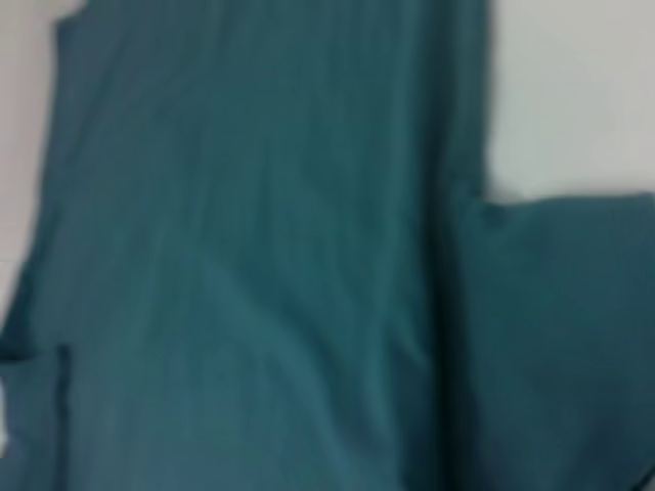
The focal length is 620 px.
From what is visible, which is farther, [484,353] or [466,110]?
[466,110]

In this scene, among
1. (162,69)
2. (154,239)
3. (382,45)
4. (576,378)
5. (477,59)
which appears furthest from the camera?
(162,69)

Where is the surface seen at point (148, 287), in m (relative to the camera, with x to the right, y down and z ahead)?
(-0.129, 0.028, 0.434)

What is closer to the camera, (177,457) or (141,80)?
(177,457)

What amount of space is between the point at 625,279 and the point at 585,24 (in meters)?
0.110

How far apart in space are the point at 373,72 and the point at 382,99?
0.81 inches

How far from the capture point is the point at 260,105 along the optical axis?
401 millimetres

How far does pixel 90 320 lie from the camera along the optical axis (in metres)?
0.480

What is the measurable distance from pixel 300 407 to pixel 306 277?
0.066m

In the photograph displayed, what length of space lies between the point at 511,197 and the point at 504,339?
59mm

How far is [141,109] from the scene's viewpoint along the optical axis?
520mm

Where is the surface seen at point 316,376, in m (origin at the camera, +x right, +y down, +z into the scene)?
(-0.008, 0.063, 0.301)

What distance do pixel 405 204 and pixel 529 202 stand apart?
0.197ft

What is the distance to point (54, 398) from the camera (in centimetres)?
48.5

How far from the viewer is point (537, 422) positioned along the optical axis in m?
0.223

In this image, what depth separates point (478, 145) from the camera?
0.275 meters

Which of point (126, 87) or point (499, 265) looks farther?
point (126, 87)

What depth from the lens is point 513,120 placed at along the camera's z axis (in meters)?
0.267

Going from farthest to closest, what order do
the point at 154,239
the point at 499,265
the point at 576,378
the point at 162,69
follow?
1. the point at 162,69
2. the point at 154,239
3. the point at 499,265
4. the point at 576,378

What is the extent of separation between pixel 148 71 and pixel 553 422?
0.444 m

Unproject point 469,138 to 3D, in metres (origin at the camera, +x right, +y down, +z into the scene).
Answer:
(0.061, -0.049, 0.278)

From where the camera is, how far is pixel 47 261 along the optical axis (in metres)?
0.568

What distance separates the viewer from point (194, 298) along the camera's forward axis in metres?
0.393
